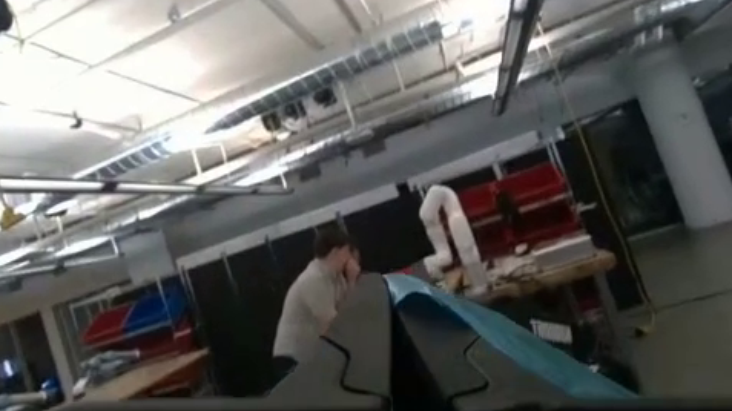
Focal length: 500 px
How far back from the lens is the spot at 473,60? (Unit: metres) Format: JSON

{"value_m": 4.759}

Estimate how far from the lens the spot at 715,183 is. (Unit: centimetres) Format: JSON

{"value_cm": 521.1}

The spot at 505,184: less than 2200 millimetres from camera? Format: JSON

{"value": false}

